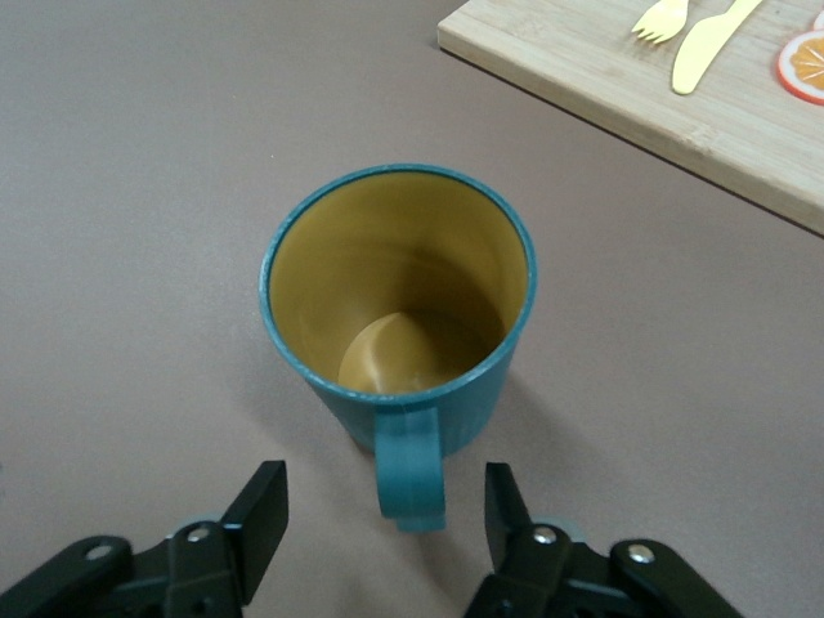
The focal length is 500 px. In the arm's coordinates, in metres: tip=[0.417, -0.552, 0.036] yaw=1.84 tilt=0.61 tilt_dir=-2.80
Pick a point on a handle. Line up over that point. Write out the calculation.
Handle: pixel (412, 483)
Going straight down, the gripper lands at: (384, 503)
Error right in the picture ≈ 0.011 m
Error up in the picture ≈ -0.001 m
Picture right, in the arm's axes = (cos(yaw), sin(yaw)) = (cos(1.84), sin(1.84)) = (-0.266, 0.964)
Picture up, in the arm's axes = (-sin(yaw), cos(yaw)) = (-0.964, -0.266)
Move = error right × picture right + error up × picture up = 0.011 × (-0.266, 0.964) + (-0.001) × (-0.964, -0.266) = (-0.002, 0.011) m
Target = tip + move = (0.417, -0.552) + (-0.002, 0.011) = (0.415, -0.541) m
Length of the move = √((-0.002)² + 0.011²) = 0.011 m
Lined up to begin with (within 0.02 m)? 0.011 < 0.02, so yes
